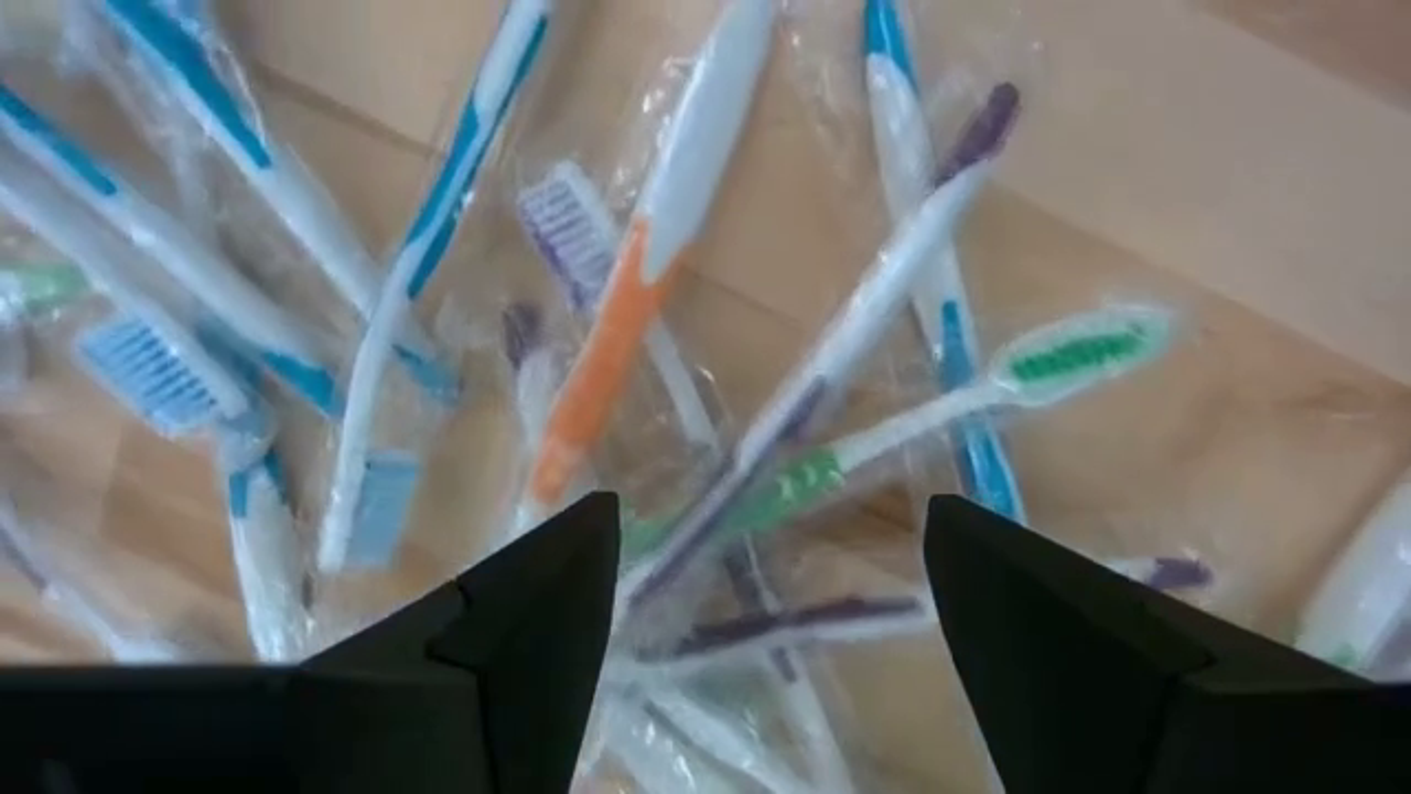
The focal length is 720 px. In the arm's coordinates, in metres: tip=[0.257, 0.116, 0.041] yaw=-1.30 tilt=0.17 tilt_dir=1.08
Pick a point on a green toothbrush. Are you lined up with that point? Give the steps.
Green toothbrush: pixel (1094, 345)
Spot straight below the gripper: (782, 435)
Offset right in the image ~ 0.062 m
Offset up in the image ~ 0.020 m
Image right, in the arm's axes = (cos(yaw), sin(yaw)) = (cos(-1.30), sin(-1.30)) = (0.267, -0.964)
Image up, in the arm's axes = (-sin(yaw), cos(yaw)) = (0.964, 0.267)
Move = offset right * image right + offset up * image up = 0.062 * (0.267, -0.964) + 0.020 * (0.964, 0.267) = (0.036, -0.054) m
Target = tip + move = (0.257, 0.116) + (0.036, -0.054) = (0.293, 0.062) m
Length of the move = sqrt(0.036**2 + (-0.054)**2) = 0.065 m
Lined up (within 0.02 m)? 0.065 >= 0.02, so no
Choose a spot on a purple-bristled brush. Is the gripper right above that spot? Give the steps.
Purple-bristled brush: pixel (865, 318)
Spot straight below the gripper: (782, 435)
Offset right in the image ~ 0.016 m
Offset up in the image ~ 0.025 m
Image right, in the arm's axes = (cos(yaw), sin(yaw)) = (cos(-1.30), sin(-1.30)) = (0.267, -0.964)
Image up, in the arm's axes = (-sin(yaw), cos(yaw)) = (0.964, 0.267)
Move = offset right * image right + offset up * image up = 0.016 * (0.267, -0.964) + 0.025 * (0.964, 0.267) = (0.028, -0.009) m
Target = tip + move = (0.257, 0.116) + (0.028, -0.009) = (0.285, 0.107) m
Length of the move = sqrt(0.028**2 + (-0.009)**2) = 0.029 m
Lined up (within 0.02 m)? 0.029 >= 0.02, so no
